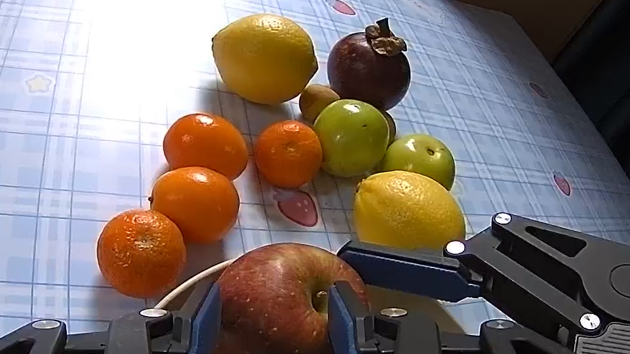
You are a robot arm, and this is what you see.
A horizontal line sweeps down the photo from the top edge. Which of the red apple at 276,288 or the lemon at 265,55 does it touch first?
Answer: The lemon
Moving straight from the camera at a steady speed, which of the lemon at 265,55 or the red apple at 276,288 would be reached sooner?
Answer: The red apple
